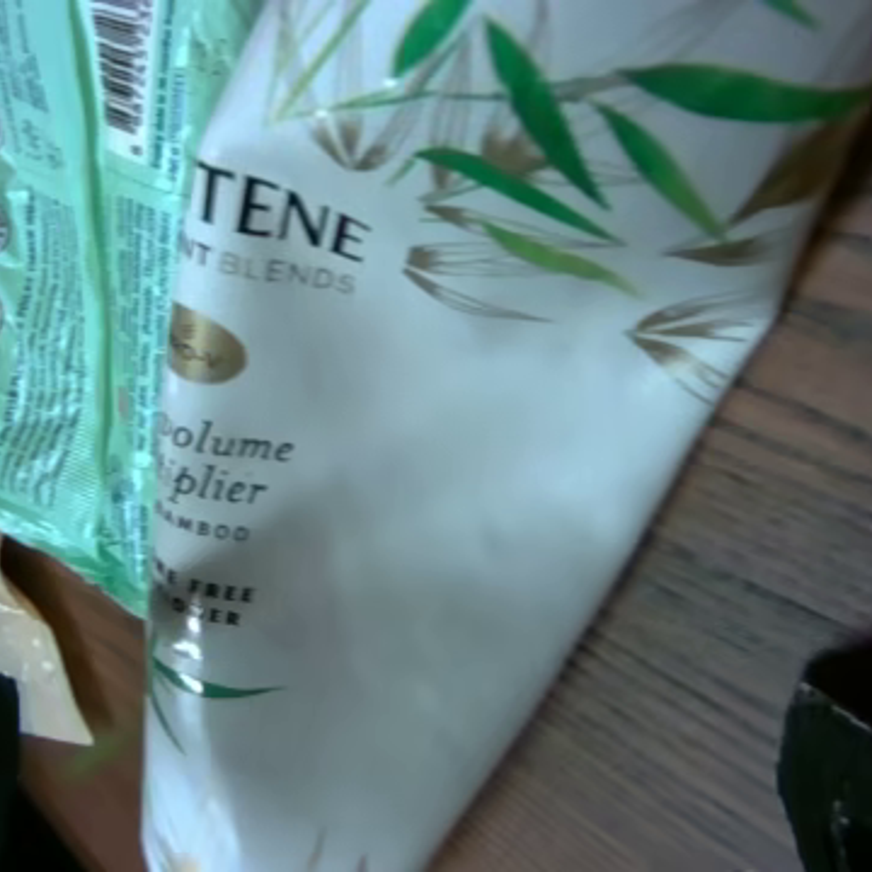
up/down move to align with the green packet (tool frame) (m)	0.070 up
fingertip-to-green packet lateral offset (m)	0.047 left
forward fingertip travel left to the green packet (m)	0.051
